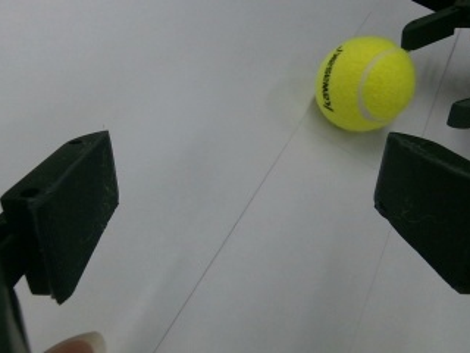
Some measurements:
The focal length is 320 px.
What's the minimum gripper opening that fits around the ball at pixel (x=364, y=83)? ~6.4 cm
